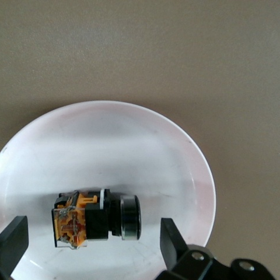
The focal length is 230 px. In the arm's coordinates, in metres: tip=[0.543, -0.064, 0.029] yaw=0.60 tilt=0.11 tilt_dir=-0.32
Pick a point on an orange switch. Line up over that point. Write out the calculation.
Orange switch: pixel (95, 221)
Where the gripper would land: (96, 220)
Gap right in the picture ≈ 0.000 m
Gap up in the picture ≈ -0.001 m
Picture right, in the arm's axes = (cos(yaw), sin(yaw)) = (cos(0.60), sin(0.60)) = (0.825, 0.565)
Picture up, in the arm's axes = (-sin(yaw), cos(yaw)) = (-0.565, 0.825)
Move = gap right × picture right + gap up × picture up = 0.000 × (0.825, 0.565) + (-0.001) × (-0.565, 0.825) = (0.001, -0.001) m
Goal = tip + move = (0.543, -0.064) + (0.001, -0.001) = (0.544, -0.065) m
Length of the move = √(0.001² + (-0.001)²) = 0.001 m
Lined up to begin with (within 0.02 m)? 0.001 < 0.02, so yes
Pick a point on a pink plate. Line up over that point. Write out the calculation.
Pink plate: pixel (98, 146)
Where the gripper would land: (96, 220)
Gap right in the picture ≈ 0.004 m
Gap up in the picture ≈ 0.050 m
Picture right, in the arm's axes = (cos(yaw), sin(yaw)) = (cos(0.60), sin(0.60)) = (0.825, 0.565)
Picture up, in the arm's axes = (-sin(yaw), cos(yaw)) = (-0.565, 0.825)
Move = gap right × picture right + gap up × picture up = 0.004 × (0.825, 0.565) + 0.050 × (-0.565, 0.825) = (-0.025, 0.044) m
Goal = tip + move = (0.543, -0.064) + (-0.025, 0.044) = (0.518, -0.020) m
Length of the move = √((-0.025)² + 0.044²) = 0.051 m
Lined up to begin with (within 0.02 m)? 0.051 ≥ 0.02, so no
